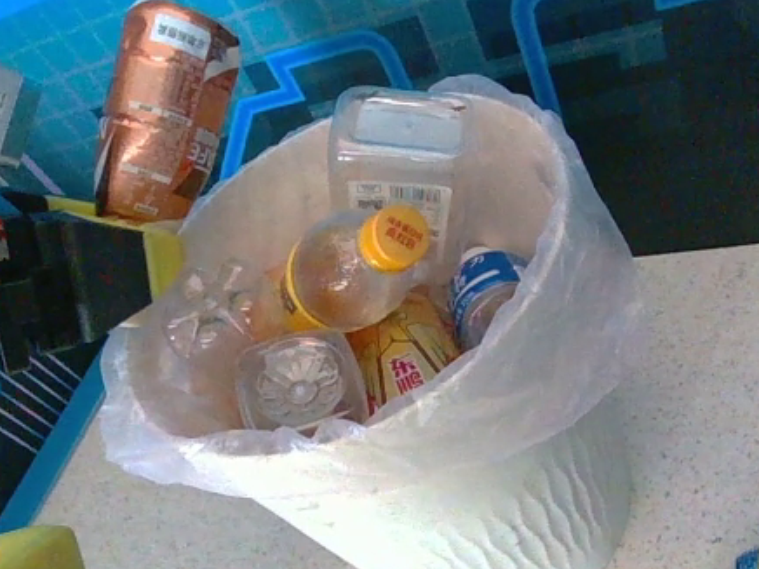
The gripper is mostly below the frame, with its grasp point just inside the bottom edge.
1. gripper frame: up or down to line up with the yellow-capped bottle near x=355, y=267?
Down.
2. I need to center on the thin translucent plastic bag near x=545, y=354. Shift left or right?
Right.
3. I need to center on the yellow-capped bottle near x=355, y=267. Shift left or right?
Left.
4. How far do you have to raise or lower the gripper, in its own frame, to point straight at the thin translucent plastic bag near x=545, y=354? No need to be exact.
7 centimetres down.
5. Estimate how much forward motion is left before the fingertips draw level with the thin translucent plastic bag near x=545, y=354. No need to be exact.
~18 centimetres.
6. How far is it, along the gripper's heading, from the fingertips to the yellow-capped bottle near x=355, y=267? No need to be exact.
~25 centimetres.
